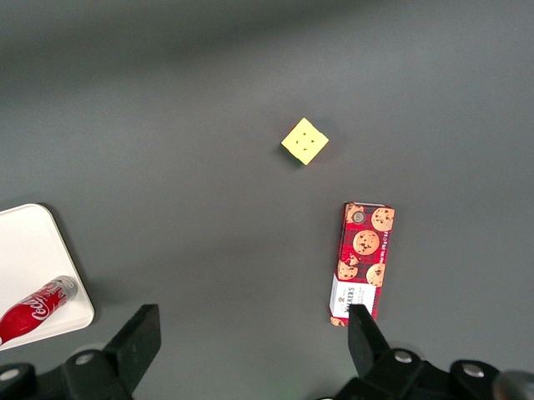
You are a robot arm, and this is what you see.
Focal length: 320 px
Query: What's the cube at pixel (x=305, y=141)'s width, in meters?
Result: About 0.058 m.
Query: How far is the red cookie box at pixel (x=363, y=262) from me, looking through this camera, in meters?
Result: It's about 0.589 m away.
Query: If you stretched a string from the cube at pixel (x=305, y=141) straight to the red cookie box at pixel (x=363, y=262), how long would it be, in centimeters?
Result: They're about 24.8 cm apart.
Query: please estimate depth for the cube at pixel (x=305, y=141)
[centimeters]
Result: About 52.9 cm from the camera.
